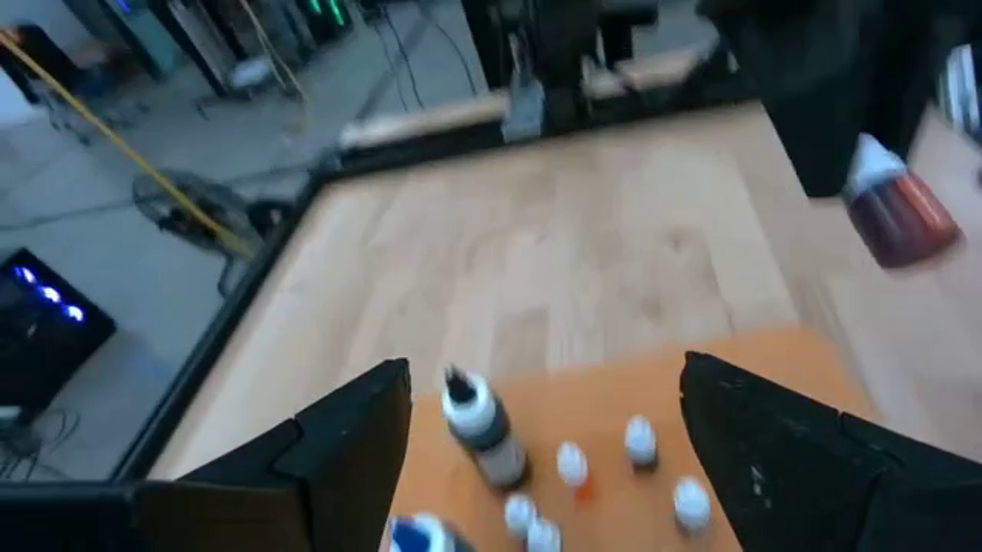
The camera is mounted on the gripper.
Lining up the fingers on the white cap located at (x=571, y=459) means moving them 37 millimetres right and 154 millimetres down.
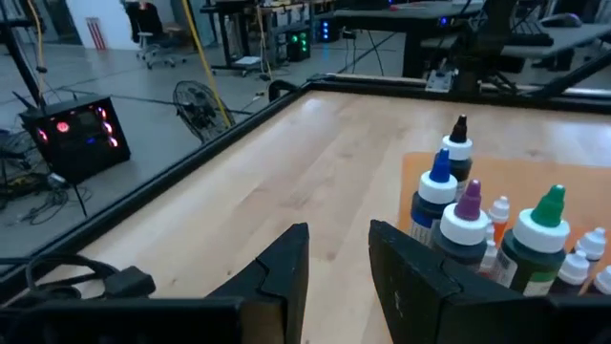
Lining up the fingers on the small bottle located at (x=574, y=275) means moving them 190 millimetres right and 94 millimetres down.
